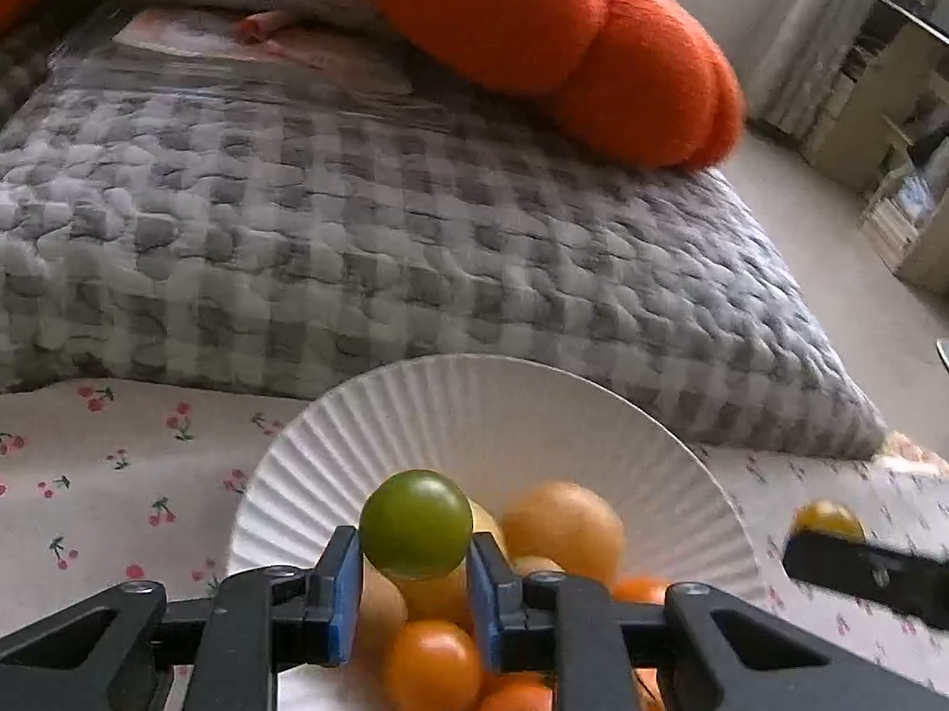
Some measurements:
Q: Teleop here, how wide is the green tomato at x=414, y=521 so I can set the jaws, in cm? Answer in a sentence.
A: The estimated width of the green tomato at x=414, y=521 is 2.6 centimetres.
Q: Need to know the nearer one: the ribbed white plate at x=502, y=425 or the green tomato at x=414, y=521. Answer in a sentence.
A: Looking at the ribbed white plate at x=502, y=425 and the green tomato at x=414, y=521, the camera sits closer to the green tomato.
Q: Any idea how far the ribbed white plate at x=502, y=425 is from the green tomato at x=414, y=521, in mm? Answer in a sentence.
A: The direct distance between the ribbed white plate at x=502, y=425 and the green tomato at x=414, y=521 works out to 140 millimetres.
